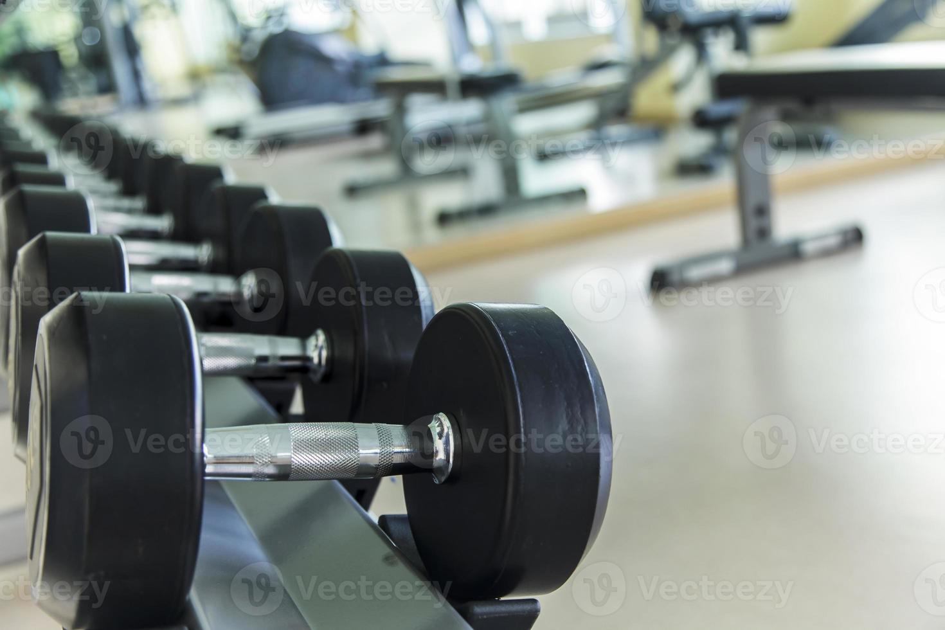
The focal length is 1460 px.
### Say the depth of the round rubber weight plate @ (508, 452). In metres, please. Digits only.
0.837

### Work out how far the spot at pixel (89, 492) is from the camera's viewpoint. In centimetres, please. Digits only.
78.1

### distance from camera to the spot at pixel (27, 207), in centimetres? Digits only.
124.9

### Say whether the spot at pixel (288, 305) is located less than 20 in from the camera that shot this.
Nope

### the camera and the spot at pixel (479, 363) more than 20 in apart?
Yep

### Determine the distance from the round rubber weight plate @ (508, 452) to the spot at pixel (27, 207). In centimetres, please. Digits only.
59.9

